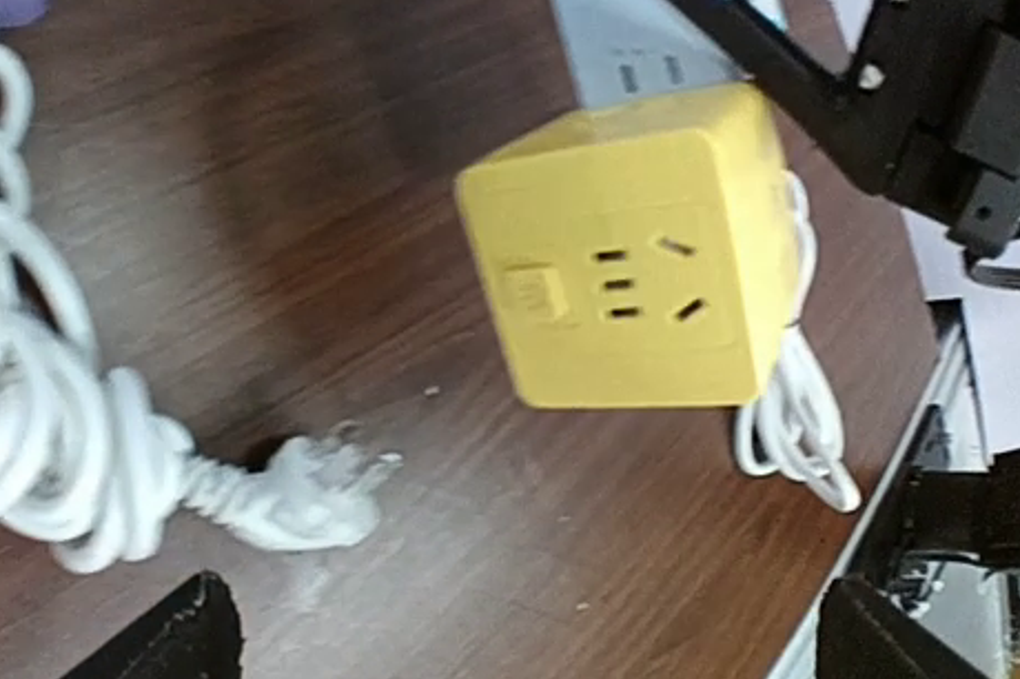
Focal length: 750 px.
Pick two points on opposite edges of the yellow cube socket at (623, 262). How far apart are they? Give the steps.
Actual span: about 7.2 cm
Edges: (484, 286), (792, 235)
Span in the image = sqrt((792 - 484)^2 + (286 - 235)^2) = 312 px
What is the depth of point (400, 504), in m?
0.242
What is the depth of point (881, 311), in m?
0.508
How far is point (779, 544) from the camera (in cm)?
38.6
